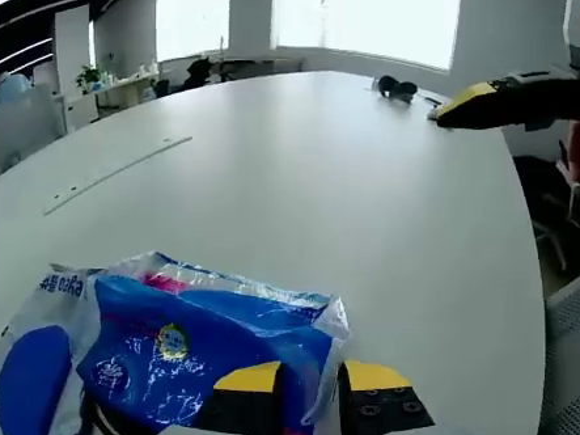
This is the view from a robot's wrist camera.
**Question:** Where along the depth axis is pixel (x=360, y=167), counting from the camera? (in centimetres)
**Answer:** 37.3 centimetres.

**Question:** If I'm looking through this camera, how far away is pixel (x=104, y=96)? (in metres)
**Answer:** 4.015 metres.

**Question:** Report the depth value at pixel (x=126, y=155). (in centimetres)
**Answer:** 43.1 centimetres.

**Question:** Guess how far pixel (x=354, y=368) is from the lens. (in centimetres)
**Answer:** 9.3 centimetres.

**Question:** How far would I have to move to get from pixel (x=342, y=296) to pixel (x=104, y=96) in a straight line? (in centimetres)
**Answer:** 575.8 centimetres.

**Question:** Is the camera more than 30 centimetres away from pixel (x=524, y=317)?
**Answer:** No.

